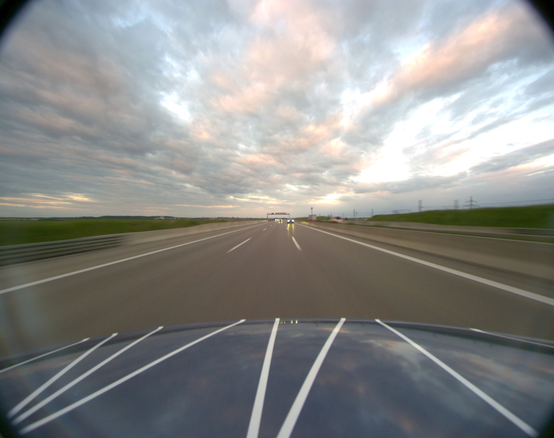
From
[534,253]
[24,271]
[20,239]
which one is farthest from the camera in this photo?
[20,239]

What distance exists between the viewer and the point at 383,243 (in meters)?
10.8

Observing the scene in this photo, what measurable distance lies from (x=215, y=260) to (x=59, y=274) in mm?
4982

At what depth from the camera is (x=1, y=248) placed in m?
8.03

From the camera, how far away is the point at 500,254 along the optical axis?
5137mm

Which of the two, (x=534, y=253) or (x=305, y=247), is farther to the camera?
(x=305, y=247)

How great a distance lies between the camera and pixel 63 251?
29.3 feet

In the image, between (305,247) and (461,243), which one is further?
(305,247)

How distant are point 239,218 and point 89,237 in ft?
158

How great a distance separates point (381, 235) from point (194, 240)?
1406cm

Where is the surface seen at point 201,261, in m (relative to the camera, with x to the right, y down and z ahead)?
(-3.17, 1.67, 8.03)

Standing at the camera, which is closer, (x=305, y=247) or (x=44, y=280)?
(x=44, y=280)

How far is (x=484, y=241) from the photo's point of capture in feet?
21.3

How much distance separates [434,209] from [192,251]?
4850cm

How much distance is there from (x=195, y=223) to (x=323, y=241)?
22.2 meters

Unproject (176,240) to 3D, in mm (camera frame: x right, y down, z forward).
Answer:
(-8620, 1670, 16503)

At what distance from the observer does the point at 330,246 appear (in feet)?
35.8

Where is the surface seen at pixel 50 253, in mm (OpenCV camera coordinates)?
(-11789, 1649, 10063)

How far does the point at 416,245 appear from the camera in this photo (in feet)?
27.3

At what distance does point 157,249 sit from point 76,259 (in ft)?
11.4

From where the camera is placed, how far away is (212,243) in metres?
14.0

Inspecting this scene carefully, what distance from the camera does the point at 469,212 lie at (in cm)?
3140

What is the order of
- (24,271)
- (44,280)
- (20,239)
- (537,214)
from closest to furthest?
(44,280), (24,271), (20,239), (537,214)
